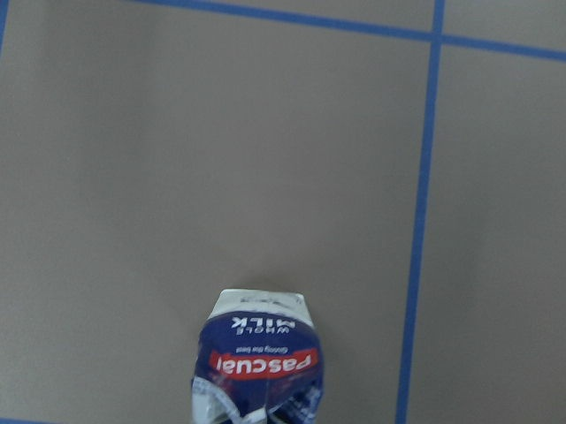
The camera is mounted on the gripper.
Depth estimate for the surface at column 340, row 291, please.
Around 14.8 inches.

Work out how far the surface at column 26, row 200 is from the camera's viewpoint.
That's 14.5 inches.

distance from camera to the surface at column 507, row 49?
Approximately 15.4 inches.

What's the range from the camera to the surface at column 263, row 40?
Roughly 15.0 inches from the viewpoint.

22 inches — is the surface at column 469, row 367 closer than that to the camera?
yes

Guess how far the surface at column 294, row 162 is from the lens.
14.9 inches, roughly.

